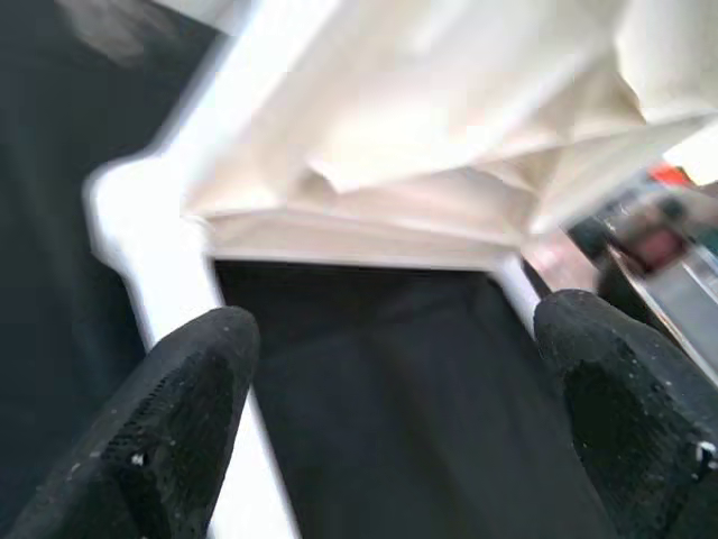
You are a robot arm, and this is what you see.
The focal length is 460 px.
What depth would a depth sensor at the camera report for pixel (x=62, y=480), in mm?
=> 56 mm.
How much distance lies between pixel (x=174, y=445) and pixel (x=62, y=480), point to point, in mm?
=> 13 mm.
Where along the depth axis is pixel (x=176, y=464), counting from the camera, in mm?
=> 66 mm.
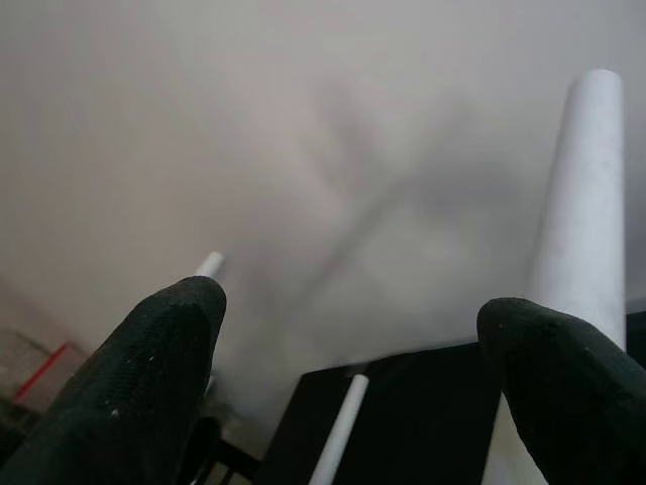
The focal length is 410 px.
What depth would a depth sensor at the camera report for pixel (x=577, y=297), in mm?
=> 116 mm.
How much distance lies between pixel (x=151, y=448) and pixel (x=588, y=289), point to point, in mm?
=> 118 mm.
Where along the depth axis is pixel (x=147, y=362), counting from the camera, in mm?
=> 65 mm.
